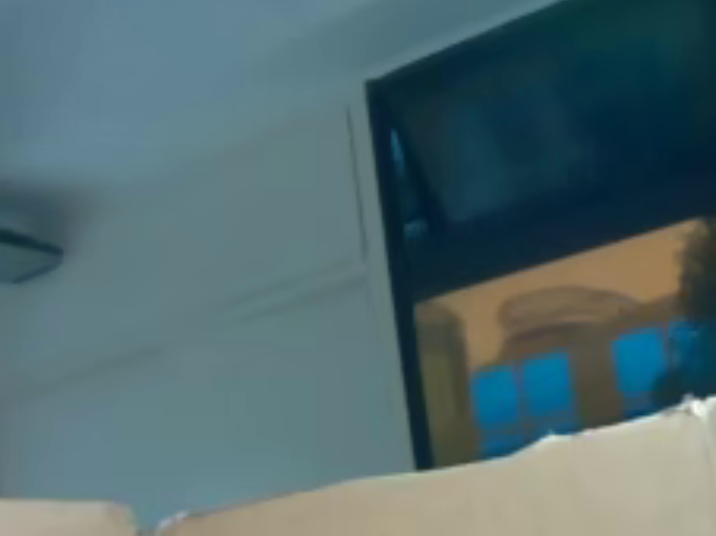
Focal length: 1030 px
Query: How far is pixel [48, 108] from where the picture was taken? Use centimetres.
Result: roughly 379.6 centimetres
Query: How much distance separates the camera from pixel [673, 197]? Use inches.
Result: roughly 105.3 inches
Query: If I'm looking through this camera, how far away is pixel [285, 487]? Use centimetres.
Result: roughly 327.7 centimetres
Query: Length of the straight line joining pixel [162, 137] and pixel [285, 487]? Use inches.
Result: roughly 52.3 inches
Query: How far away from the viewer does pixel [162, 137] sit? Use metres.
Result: roughly 3.825 metres
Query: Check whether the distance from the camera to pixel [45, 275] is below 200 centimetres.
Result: no
